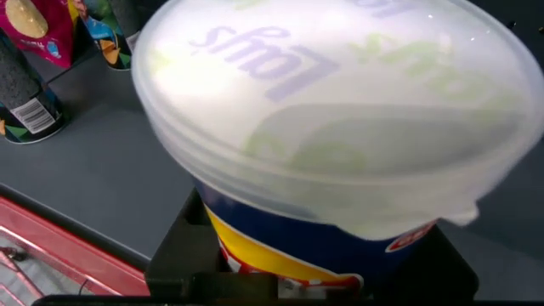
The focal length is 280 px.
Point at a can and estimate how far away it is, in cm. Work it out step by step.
Pixel: (110, 18)
Endpoints: (93, 38), (138, 16)
Apparent size = √((138 − 93)² + (38 − 16)²) = 50 px
Physical size ≈ 6.1 cm
Depth = focal length × physical size ÷ apparent size = 280 × 6.1 ÷ 50 = 34.2 cm
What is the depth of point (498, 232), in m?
0.244
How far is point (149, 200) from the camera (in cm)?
25.4
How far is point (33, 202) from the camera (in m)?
0.251
